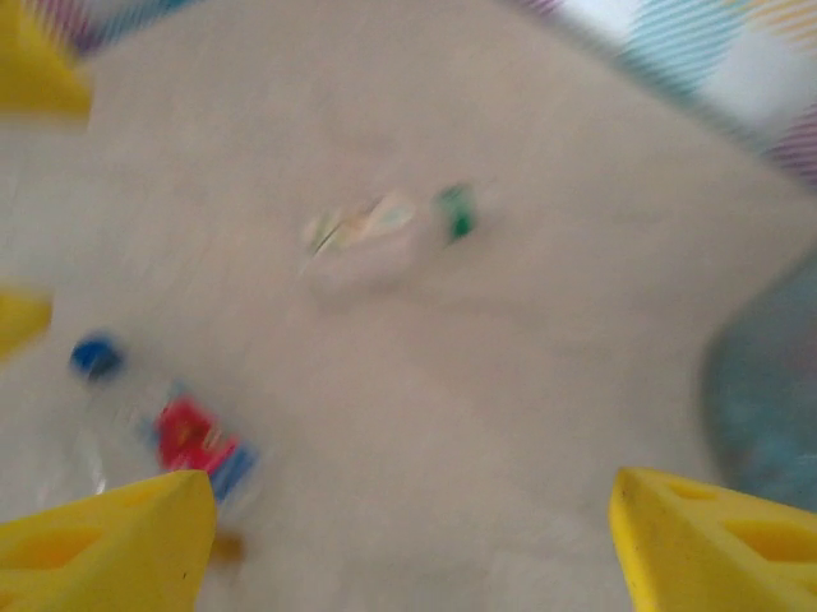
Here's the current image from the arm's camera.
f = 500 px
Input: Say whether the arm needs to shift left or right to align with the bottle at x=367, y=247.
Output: left
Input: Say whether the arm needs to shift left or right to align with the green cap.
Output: right
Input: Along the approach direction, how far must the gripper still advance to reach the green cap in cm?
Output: 31.0 cm
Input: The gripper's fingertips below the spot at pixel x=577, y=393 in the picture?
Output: yes
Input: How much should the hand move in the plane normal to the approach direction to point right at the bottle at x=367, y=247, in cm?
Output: left: 2.8 cm, down: 4.7 cm
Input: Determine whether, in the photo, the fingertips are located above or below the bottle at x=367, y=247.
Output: below
